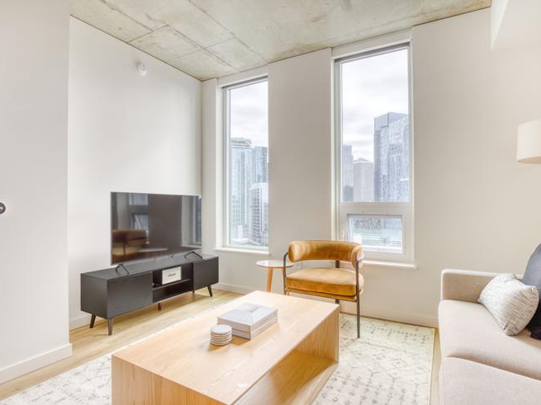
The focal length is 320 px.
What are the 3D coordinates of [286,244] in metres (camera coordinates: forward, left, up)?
(3.73, -0.18, -0.49)

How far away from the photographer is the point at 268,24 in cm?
302

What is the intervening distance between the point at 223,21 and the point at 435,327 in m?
3.44

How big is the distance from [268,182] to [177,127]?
4.39 feet

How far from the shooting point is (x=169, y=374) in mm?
1321

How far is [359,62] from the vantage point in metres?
3.48

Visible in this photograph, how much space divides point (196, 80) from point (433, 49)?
2831 mm

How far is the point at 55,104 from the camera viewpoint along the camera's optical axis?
2294 mm

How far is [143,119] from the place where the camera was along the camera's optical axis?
350 centimetres

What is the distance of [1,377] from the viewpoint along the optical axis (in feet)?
6.43

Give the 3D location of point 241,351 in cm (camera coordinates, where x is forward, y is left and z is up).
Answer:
(154, 14, -73)

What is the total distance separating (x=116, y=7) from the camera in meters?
2.73

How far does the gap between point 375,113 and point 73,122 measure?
2.95 meters

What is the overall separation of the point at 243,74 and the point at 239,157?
1069 mm

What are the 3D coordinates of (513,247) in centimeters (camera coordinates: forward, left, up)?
(271, -202, -37)

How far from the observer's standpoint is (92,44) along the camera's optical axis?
301 centimetres

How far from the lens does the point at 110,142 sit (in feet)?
10.4

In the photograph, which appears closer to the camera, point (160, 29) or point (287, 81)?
point (160, 29)

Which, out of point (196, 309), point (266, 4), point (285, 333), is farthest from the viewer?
point (196, 309)

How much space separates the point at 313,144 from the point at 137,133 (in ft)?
6.36

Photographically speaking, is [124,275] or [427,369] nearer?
[427,369]

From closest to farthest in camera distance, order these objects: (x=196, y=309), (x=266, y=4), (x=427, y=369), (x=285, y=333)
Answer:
(x=285, y=333) < (x=427, y=369) < (x=266, y=4) < (x=196, y=309)

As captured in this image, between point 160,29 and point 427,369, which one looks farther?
point 160,29
